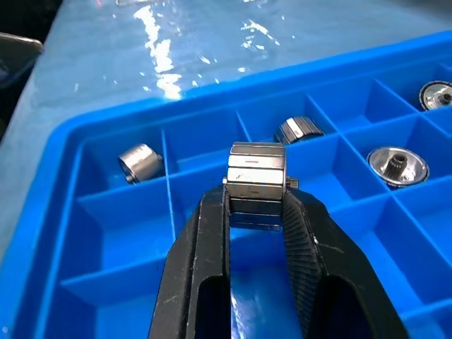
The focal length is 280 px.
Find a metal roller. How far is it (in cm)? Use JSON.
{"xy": [257, 169], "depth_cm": 9.7}
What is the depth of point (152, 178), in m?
0.164
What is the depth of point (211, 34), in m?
0.395
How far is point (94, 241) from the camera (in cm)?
14.8
